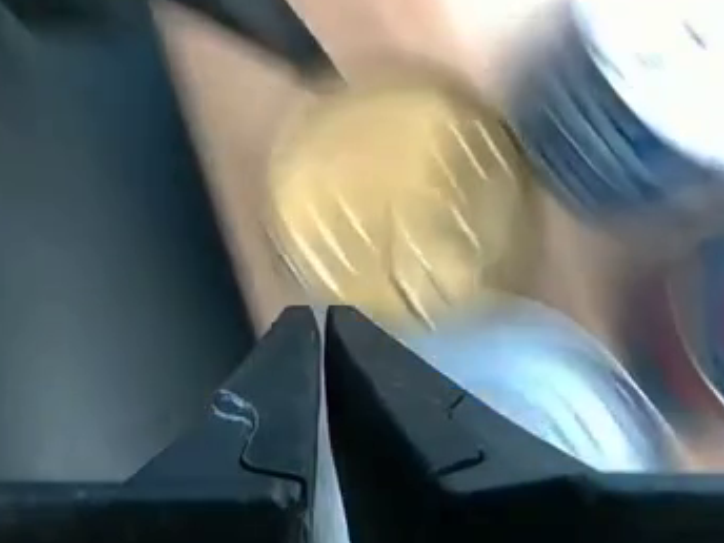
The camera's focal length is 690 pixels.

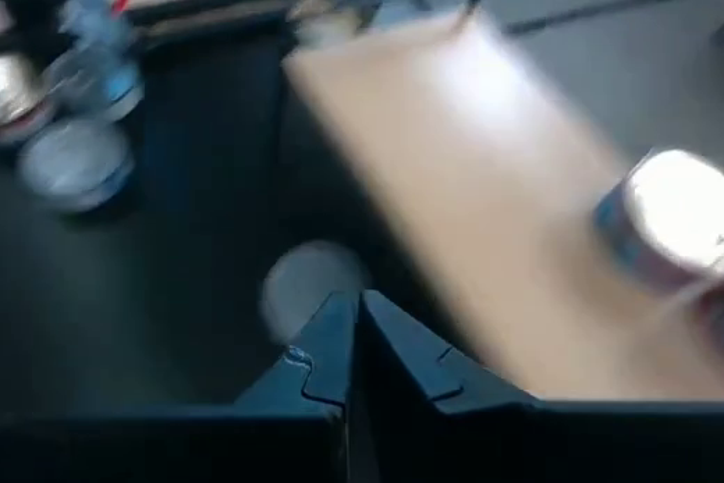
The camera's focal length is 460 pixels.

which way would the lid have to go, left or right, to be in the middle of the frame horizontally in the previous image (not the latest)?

left

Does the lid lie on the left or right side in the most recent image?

left

